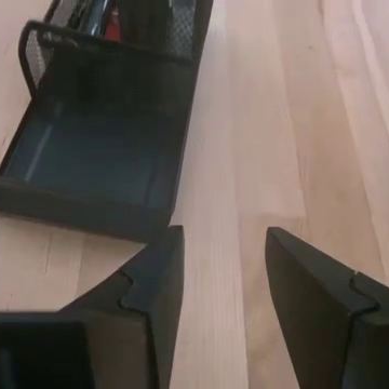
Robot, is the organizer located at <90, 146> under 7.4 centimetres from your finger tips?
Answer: nope
